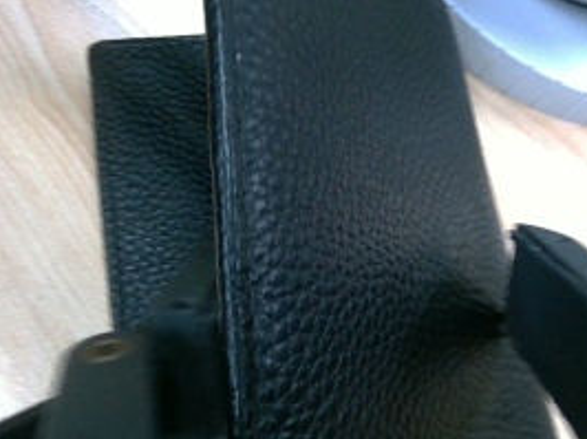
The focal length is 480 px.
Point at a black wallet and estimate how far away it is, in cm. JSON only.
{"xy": [292, 155], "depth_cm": 7.0}
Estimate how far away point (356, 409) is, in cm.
6.6
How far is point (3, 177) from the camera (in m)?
0.118
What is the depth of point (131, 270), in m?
0.096
